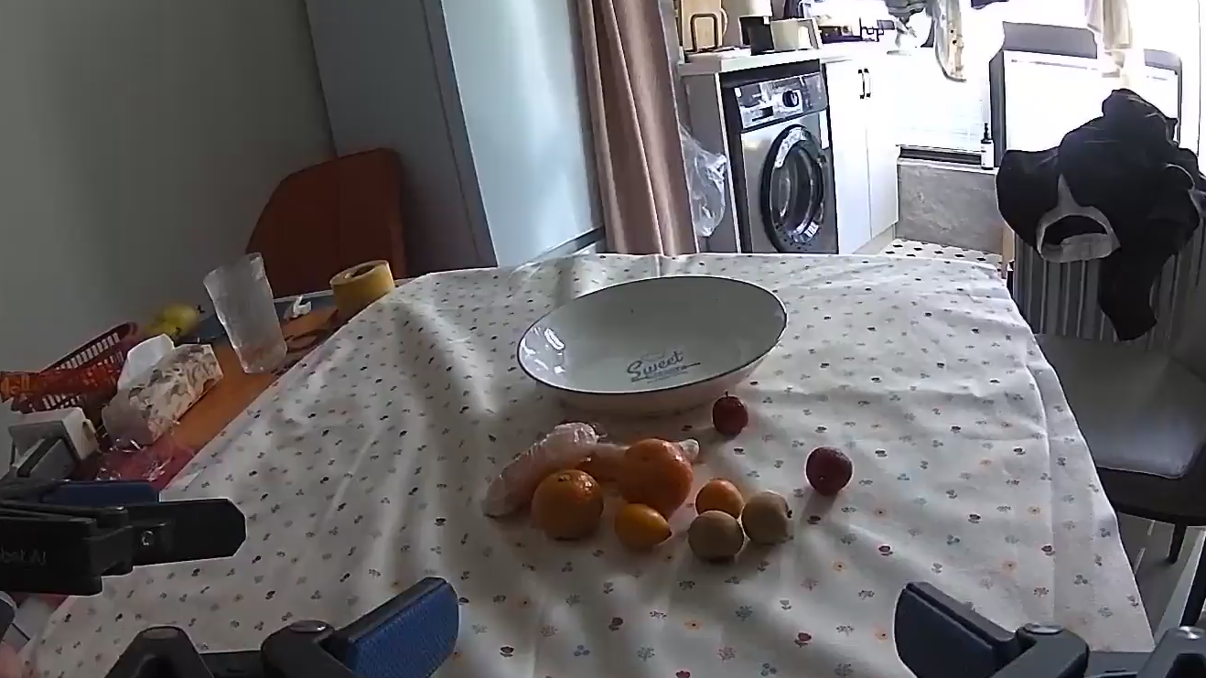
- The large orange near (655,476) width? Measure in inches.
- The large orange near (655,476): about 1.6 inches.
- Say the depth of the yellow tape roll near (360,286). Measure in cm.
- Estimated at 75.3 centimeters.
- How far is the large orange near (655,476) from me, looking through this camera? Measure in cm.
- Around 36.7 centimeters.
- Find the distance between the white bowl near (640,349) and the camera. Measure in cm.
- 55.3 centimeters from the camera.
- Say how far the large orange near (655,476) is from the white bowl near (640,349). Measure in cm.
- Straight line: 20.6 centimeters.
